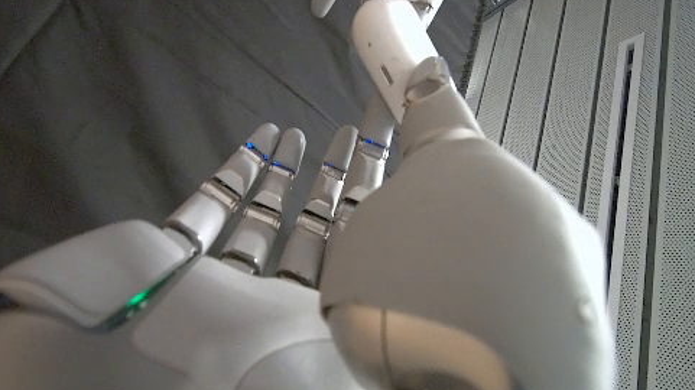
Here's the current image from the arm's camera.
What's the range from the camera to point (78, 211), in millimetres? Number only. 380
What's the range from the camera to point (175, 83), in millimetres? Number only. 470
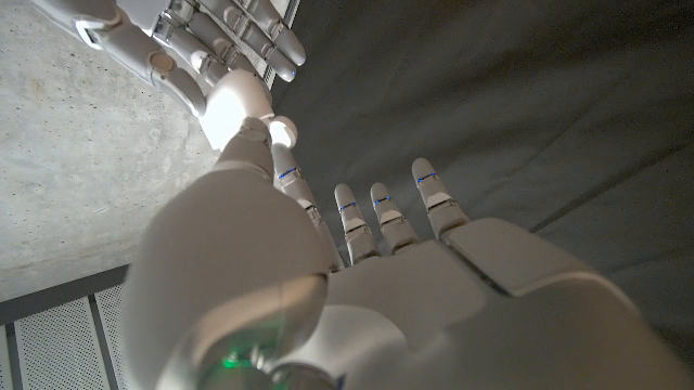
What's the range from the camera to point (62, 198), in millimetres? Number only. 724
What's the range from the camera to the case near (235, 100), in millimetres? Number only. 150
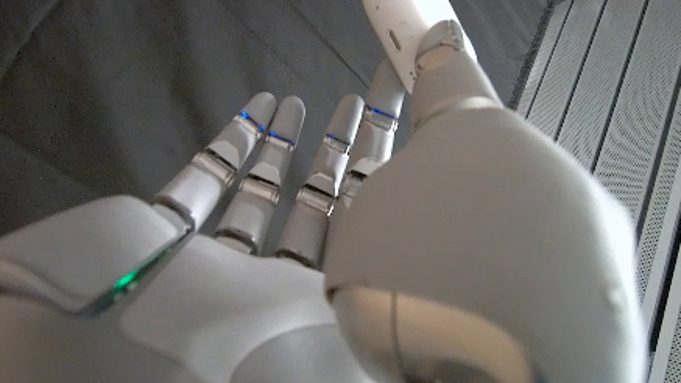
What's the range from the camera to the black curtain near (127, 94), in millimetres? Number only. 421
What's the range from the camera to point (31, 35), in millimetres? Number only. 368
